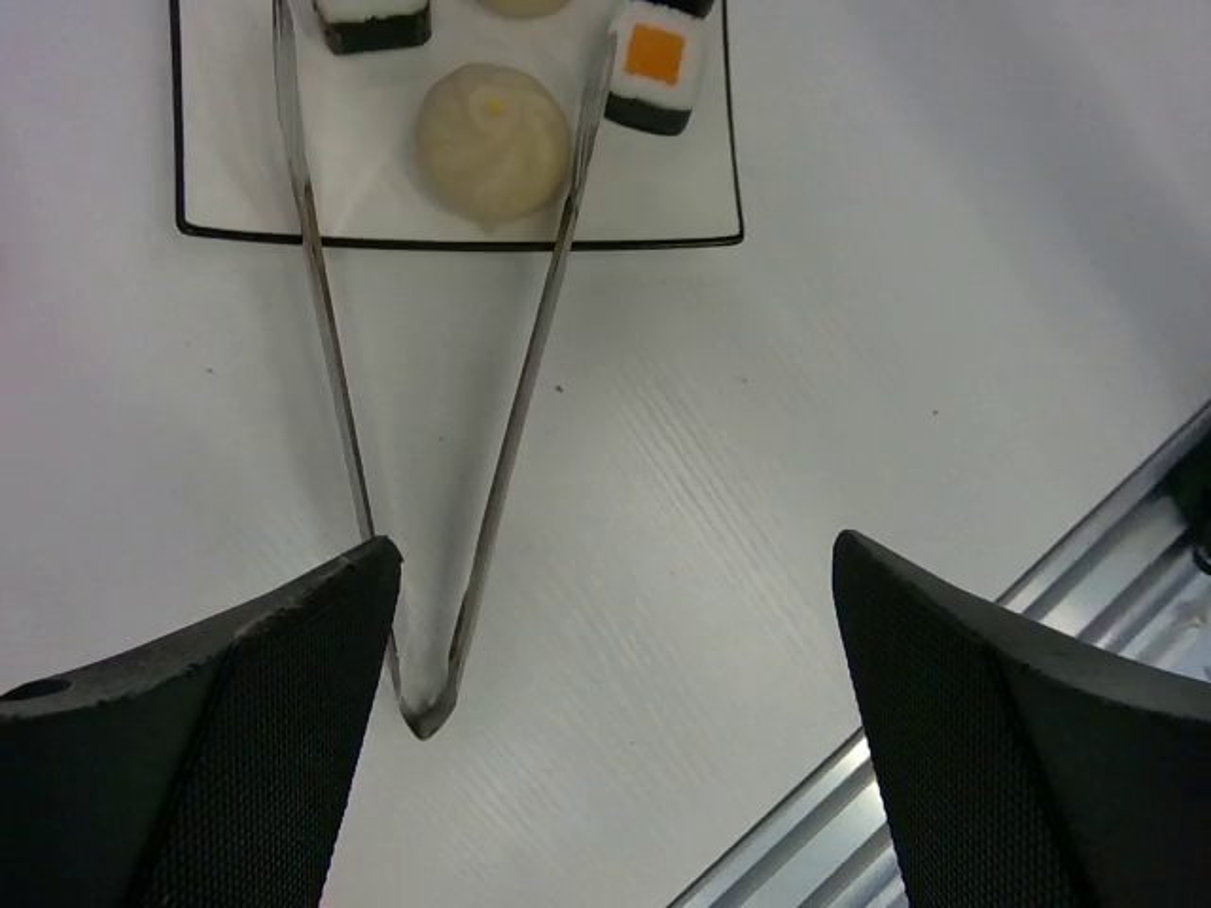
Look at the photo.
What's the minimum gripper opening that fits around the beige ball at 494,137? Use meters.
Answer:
0.059 m
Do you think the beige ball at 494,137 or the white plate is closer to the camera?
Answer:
the beige ball
